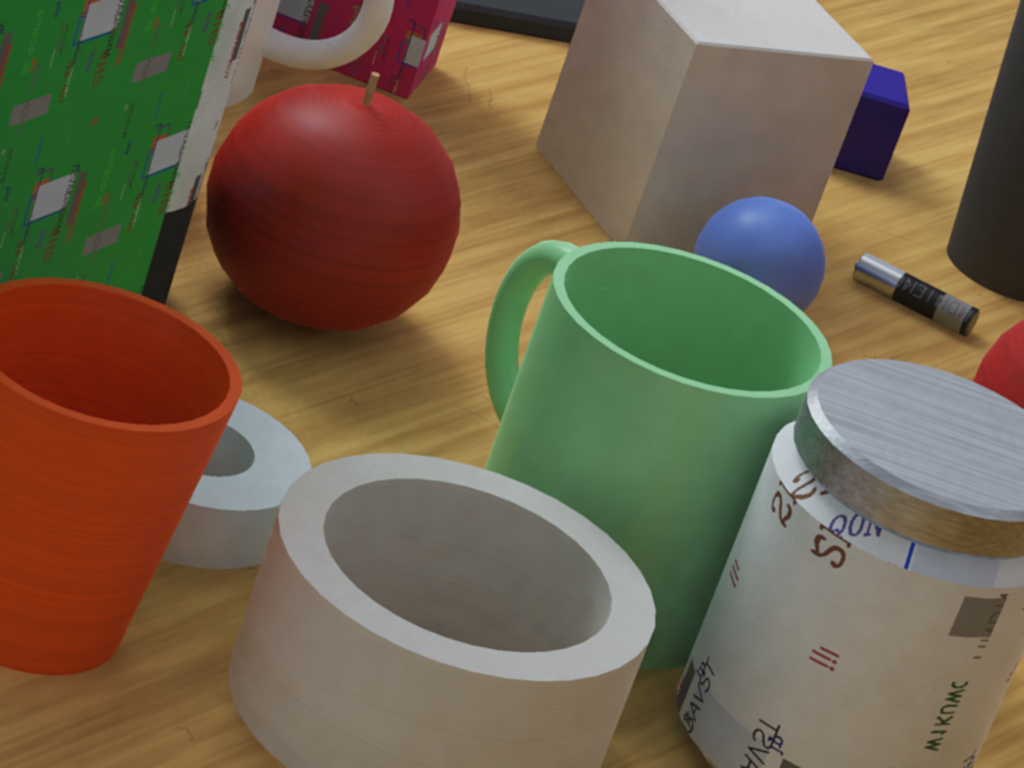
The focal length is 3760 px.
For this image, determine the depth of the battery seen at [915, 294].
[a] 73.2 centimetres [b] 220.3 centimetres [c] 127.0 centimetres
c
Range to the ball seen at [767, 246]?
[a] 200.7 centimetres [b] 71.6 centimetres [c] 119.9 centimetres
c
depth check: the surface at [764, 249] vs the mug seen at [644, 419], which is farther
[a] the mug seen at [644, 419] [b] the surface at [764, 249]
b
